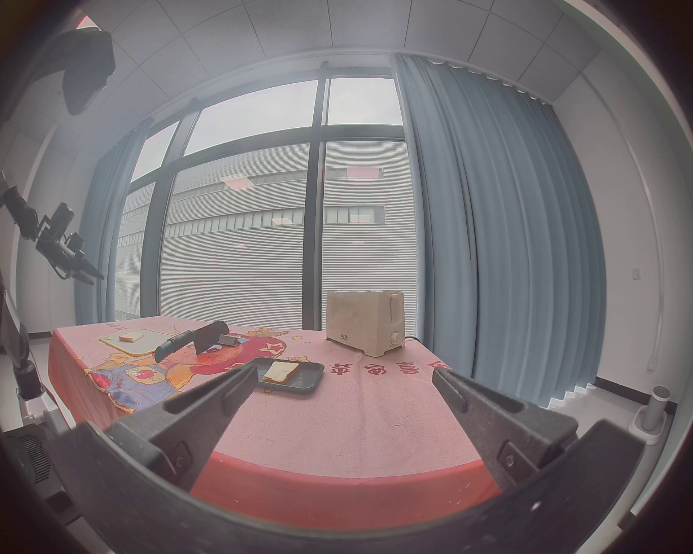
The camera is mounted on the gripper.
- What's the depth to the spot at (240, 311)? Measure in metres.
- About 1.127 m
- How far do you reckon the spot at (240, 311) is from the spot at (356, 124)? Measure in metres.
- About 1.479 m
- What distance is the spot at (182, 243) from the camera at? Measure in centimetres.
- About 120.3 cm
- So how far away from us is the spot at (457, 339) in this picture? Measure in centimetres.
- About 74.6 cm
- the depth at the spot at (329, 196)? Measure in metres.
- About 1.086 m
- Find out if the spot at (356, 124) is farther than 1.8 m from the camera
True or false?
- False
